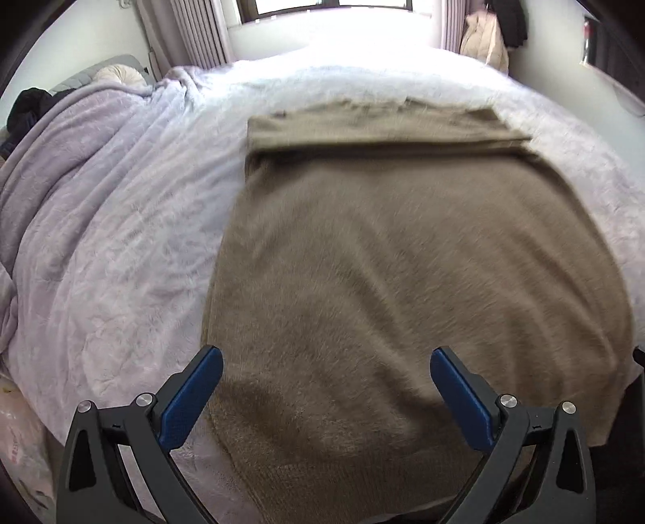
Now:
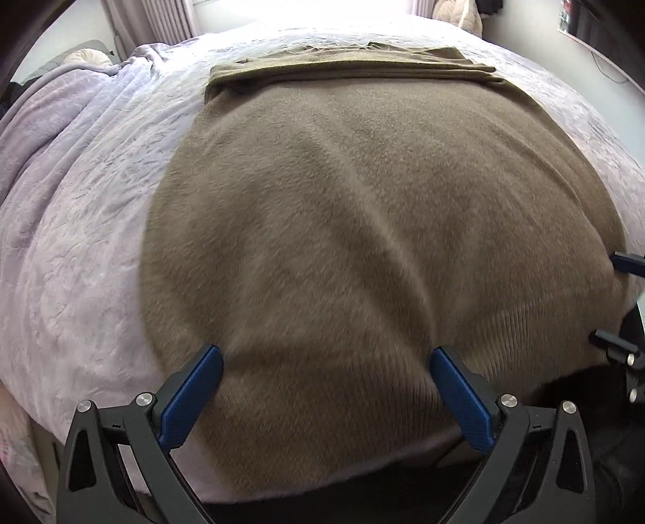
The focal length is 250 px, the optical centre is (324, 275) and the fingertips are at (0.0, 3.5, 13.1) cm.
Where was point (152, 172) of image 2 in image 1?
[198, 262]
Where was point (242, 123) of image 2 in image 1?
[288, 222]
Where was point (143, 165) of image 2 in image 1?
[186, 245]
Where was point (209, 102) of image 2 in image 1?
[250, 177]
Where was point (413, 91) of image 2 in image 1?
[454, 183]
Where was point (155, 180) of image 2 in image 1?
[203, 274]
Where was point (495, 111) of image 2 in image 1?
[529, 204]
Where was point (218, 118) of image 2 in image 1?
[262, 202]
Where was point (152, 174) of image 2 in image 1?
[199, 265]
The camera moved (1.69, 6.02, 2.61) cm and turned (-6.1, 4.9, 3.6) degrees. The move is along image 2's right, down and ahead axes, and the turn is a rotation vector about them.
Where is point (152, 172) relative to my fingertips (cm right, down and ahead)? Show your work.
Same point in image 1: (198, 262)
Lens distortion: too large to triangulate
Estimated depth: about 16.1 cm
Right of the camera: about -14.6 cm
Down from the camera: about -8.7 cm
From the fingertips = (right, down, depth) - fingertips = (-14.6, -8.7, 16.1) - (0.0, 3.5, 13.1) = (-14.6, -12.2, 3.0) cm
Between the fingers? no
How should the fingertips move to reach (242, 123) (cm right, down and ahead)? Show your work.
Same point in image 1: (288, 222)
Lens distortion: too large to triangulate
Estimated depth: about 16.4 cm
Right of the camera: about -6.5 cm
Down from the camera: about -12.1 cm
From the fingertips = (right, down, depth) - fingertips = (-6.5, -12.1, 16.4) - (0.0, 3.5, 13.1) = (-6.5, -15.6, 3.3) cm
Between the fingers? no
